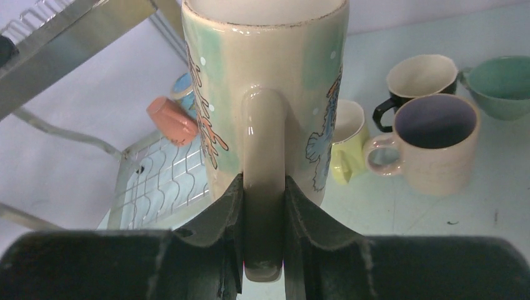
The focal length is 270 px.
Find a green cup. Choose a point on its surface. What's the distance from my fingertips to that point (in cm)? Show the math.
Where the fingertips would meet: at (264, 180), depth ≈ 14.9 cm
Green cup: at (495, 82), depth ≈ 39.0 cm
Forward = object depth − fingertip depth = 39.0 − 14.9 = 24.1 cm
Right of the fingertips ≈ 33.6 cm
Down from the fingertips ≈ -11.5 cm
Straight-line distance = √(forward² + right² + down²) = √(24.1² + 33.6² + (-11.5)²) = 42.9 cm
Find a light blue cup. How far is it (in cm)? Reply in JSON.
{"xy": [182, 84], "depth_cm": 55.7}
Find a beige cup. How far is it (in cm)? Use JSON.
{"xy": [433, 137], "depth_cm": 34.5}
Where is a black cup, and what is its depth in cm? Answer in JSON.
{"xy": [424, 75], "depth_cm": 37.4}
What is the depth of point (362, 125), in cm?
35.5
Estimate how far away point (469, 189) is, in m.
0.354
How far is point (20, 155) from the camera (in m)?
0.607
